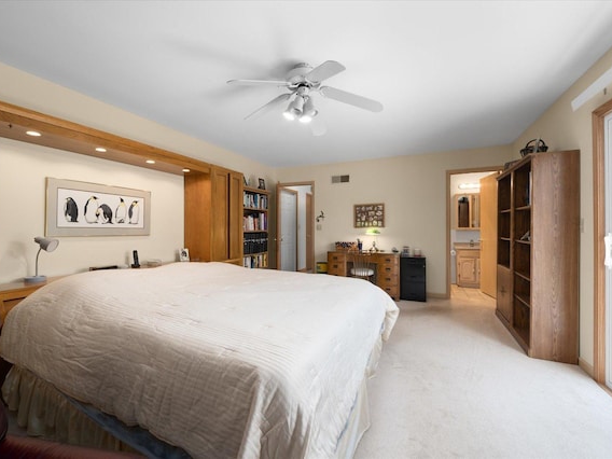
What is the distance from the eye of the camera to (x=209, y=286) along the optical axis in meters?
2.17

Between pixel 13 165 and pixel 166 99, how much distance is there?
1351mm

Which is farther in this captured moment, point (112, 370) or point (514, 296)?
point (514, 296)

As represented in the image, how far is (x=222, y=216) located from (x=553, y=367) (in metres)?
3.81

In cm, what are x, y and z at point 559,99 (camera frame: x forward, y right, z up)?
(280, 246, 126)

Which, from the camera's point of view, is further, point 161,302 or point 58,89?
point 58,89

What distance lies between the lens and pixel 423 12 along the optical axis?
1634 mm

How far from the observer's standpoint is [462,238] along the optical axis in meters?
6.12

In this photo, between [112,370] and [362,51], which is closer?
[112,370]

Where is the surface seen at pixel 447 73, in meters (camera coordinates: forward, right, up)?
(2.29, 1.14, 1.26)

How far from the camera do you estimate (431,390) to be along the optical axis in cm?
206

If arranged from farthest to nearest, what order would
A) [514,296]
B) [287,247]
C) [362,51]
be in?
[287,247] > [514,296] > [362,51]

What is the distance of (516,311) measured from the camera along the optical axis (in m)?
3.29

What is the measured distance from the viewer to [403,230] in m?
4.90

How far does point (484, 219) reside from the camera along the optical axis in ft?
16.0

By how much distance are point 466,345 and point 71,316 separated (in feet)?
10.9

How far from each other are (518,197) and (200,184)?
12.7 ft

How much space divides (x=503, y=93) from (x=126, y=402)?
3625mm

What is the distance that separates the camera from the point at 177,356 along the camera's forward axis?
43.4 inches

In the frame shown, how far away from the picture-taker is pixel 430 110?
9.82 ft

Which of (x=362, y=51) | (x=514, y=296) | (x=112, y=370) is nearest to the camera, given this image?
(x=112, y=370)

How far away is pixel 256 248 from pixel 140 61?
3291 mm

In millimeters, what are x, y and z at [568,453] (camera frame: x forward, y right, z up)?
(1528, 1389, -1189)
